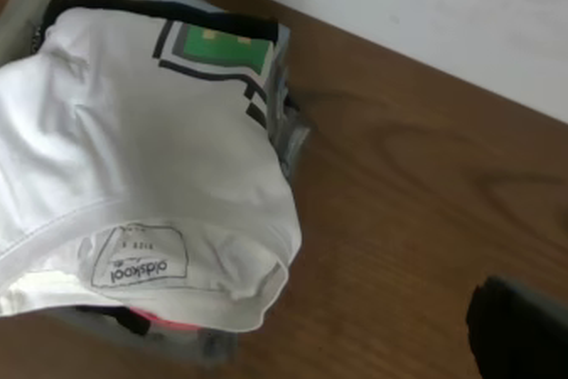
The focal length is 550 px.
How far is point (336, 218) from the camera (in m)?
0.490
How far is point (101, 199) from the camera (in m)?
0.330
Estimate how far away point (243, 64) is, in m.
0.387
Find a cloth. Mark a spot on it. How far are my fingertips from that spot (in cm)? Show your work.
Where the fingertips would meet: at (210, 305), depth ~ 9.5 cm
Cloth: at (112, 197), depth ~ 33.1 cm
Forward = object depth - fingertip depth = 33.1 - 9.5 = 23.6 cm
Right of the fingertips ~ -6.2 cm
Down from the fingertips ~ 1.8 cm
Straight-line distance = sqrt(forward**2 + right**2 + down**2) = sqrt(23.6**2 + (-6.2)**2 + 1.8**2) = 24.5 cm
